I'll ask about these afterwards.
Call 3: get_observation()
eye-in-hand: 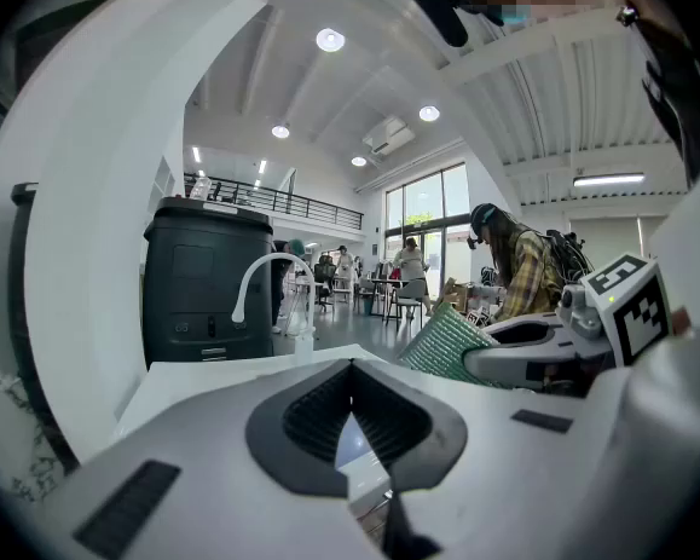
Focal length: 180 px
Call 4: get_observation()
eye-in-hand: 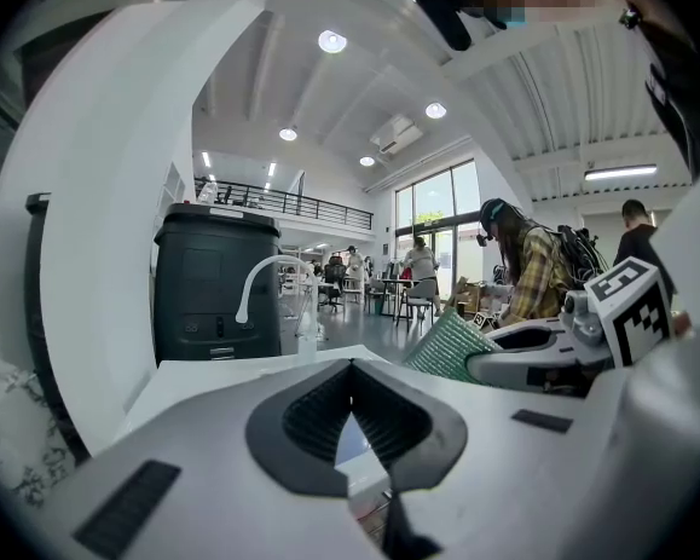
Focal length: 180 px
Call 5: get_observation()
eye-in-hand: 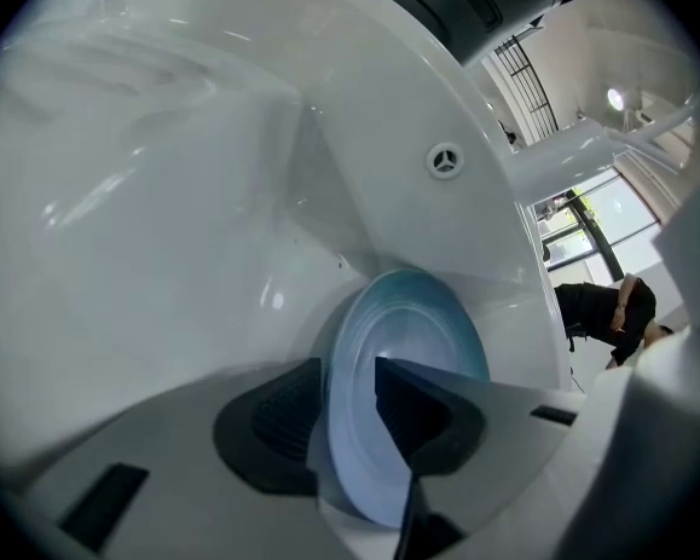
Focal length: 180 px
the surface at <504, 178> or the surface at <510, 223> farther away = The surface at <510, 223>.
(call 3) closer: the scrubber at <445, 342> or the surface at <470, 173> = The scrubber at <445, 342>.
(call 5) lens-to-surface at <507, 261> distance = 17 cm.
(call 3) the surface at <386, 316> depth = 349 cm.
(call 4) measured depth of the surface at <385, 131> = 444 cm.
